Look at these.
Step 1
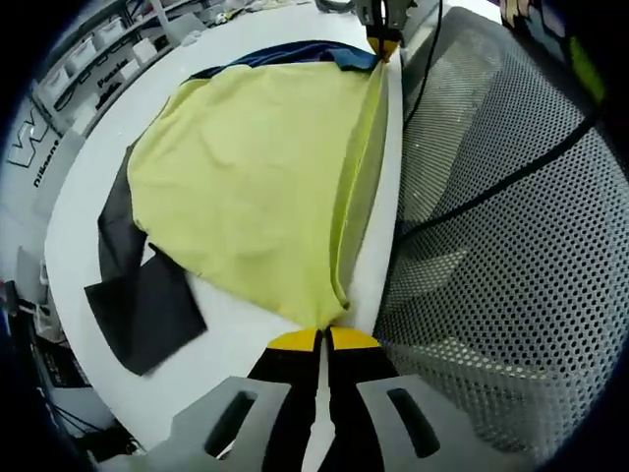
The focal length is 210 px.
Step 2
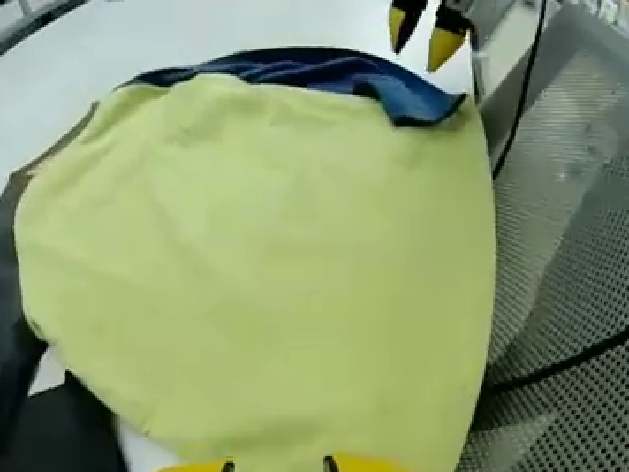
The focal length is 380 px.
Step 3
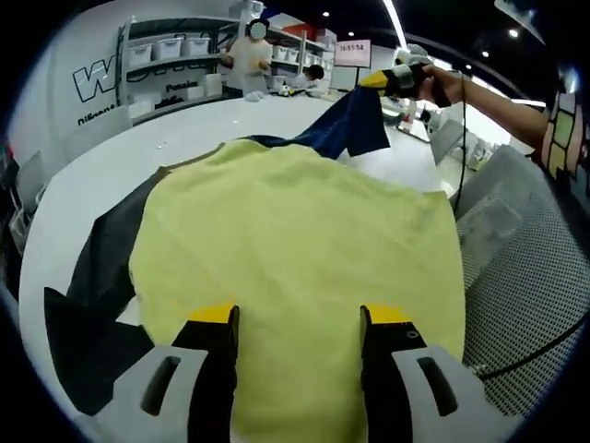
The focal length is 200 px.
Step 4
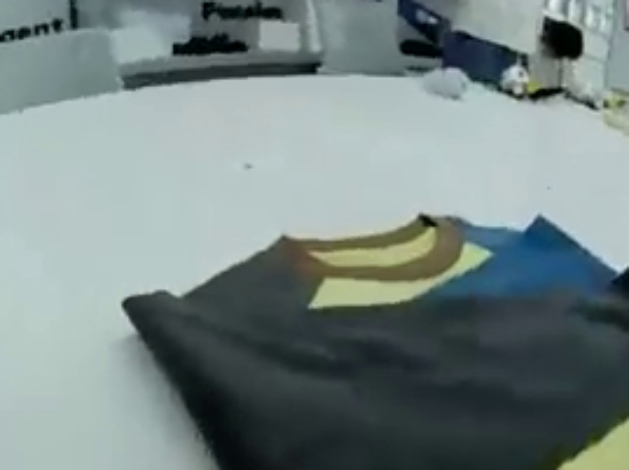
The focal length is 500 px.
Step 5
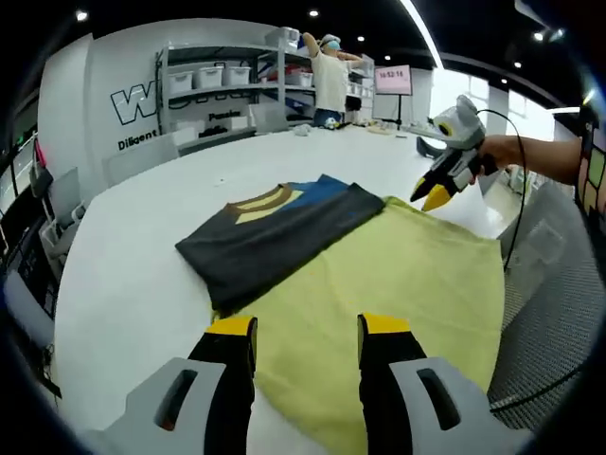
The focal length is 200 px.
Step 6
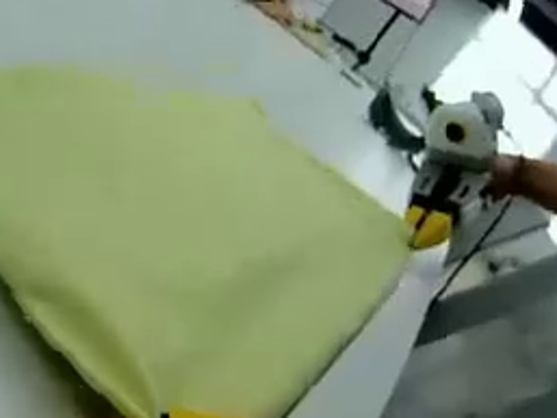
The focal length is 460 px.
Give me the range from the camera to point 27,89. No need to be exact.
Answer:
approximately 207 mm
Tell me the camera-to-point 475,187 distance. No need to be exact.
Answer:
approximately 447 mm
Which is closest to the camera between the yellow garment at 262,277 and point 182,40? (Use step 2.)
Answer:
the yellow garment at 262,277
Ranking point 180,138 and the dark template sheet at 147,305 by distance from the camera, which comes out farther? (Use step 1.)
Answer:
point 180,138
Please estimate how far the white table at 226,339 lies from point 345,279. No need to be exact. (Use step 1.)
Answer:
approximately 101 mm
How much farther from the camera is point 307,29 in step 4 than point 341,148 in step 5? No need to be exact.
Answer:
1650 mm
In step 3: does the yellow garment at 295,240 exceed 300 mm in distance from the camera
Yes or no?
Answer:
no
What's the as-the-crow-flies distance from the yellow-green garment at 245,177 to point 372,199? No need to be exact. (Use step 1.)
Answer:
approximately 109 mm
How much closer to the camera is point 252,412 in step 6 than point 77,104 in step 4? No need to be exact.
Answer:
690 mm
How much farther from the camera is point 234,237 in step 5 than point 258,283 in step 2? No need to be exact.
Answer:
42 mm
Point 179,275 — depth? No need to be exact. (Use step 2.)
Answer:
approximately 216 mm
